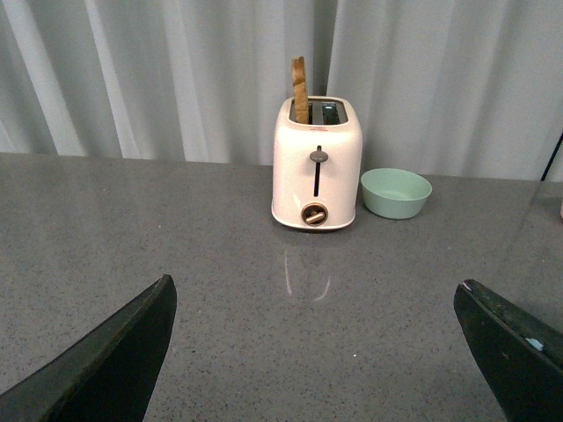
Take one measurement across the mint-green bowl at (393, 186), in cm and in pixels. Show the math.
Physical span ≈ 11.3 cm
Edge pixels: (363, 193), (429, 193)
Span in pixels = 429 - 363 = 66 px
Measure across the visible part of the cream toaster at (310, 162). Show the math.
Physical span ≈ 12.3 cm
Edge pixels: (274, 161), (360, 165)
Span in pixels = √((360 - 274)² + (165 - 161)²) = 86 px
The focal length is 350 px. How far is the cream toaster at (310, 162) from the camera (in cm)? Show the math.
Distance from the camera = focal length × physical span / span in pixels = 350 × 12.3 / 86 = 50.1 cm
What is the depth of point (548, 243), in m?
0.546
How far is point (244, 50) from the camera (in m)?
0.674
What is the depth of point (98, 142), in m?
0.819
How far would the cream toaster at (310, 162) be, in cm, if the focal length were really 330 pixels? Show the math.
Distance from the camera = focal length × physical span / span in pixels = 330 × 12.3 / 86 = 47.2 cm
